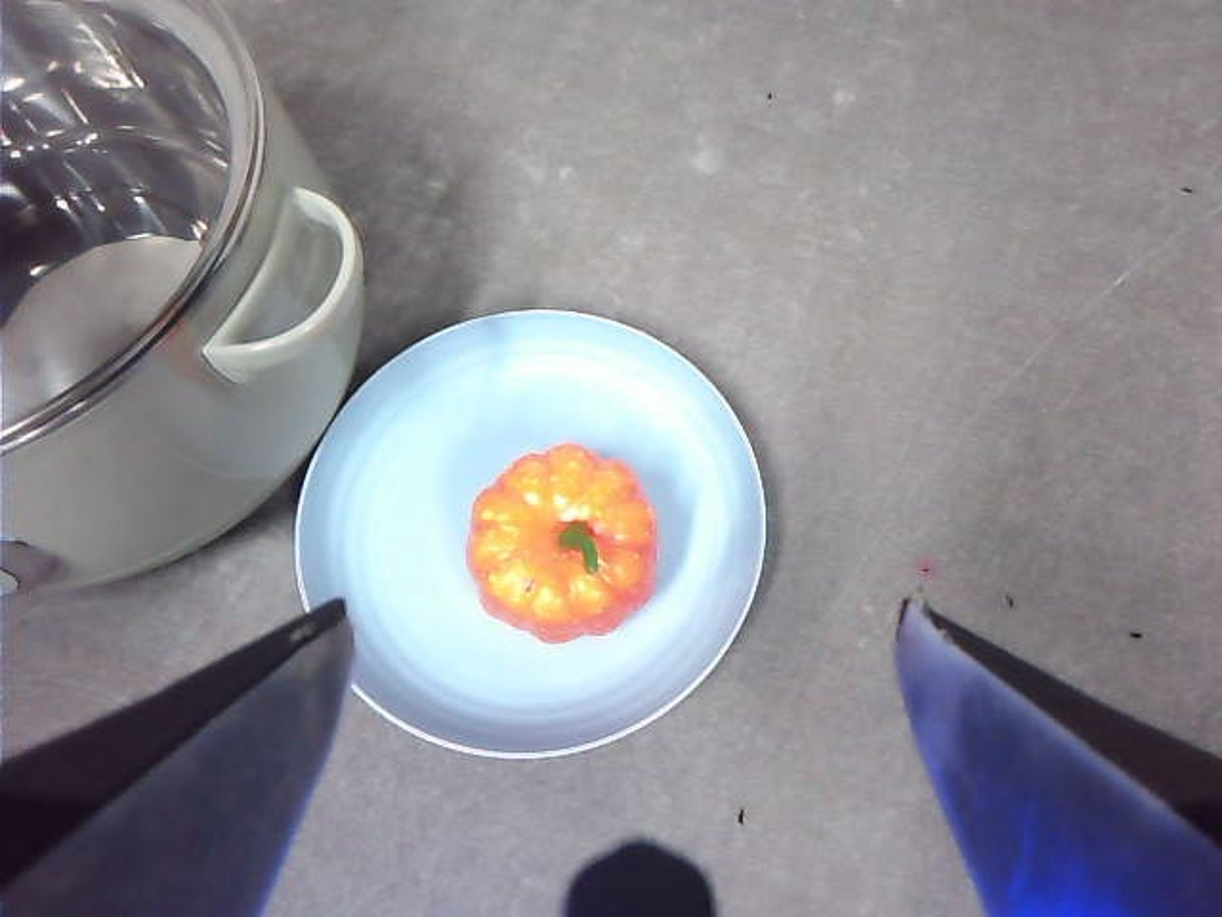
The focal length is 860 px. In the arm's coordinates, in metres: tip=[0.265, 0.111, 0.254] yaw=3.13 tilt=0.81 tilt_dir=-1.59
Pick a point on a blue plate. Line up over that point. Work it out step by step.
Blue plate: pixel (392, 535)
Spot straight below the gripper: (614, 770)
Gap right in the picture ≈ -0.101 m
Gap up in the picture ≈ 0.098 m
Picture right, in the arm's axes = (cos(yaw), sin(yaw)) = (cos(3.13), sin(3.13)) = (-1.000, 0.012)
Picture up, in the arm's axes = (-sin(yaw), cos(yaw)) = (-0.012, -1.000)
Move = gap right × picture right + gap up × picture up = -0.101 × (-1.000, 0.012) + 0.098 × (-0.012, -1.000) = (0.100, -0.099) m
Target = tip + move = (0.265, 0.111) + (0.100, -0.099) = (0.365, 0.012) m
Length of the move = √(0.100² + (-0.099)²) = 0.141 m
Lined up to begin with (within 0.02 m)? 0.141 ≥ 0.02, so no
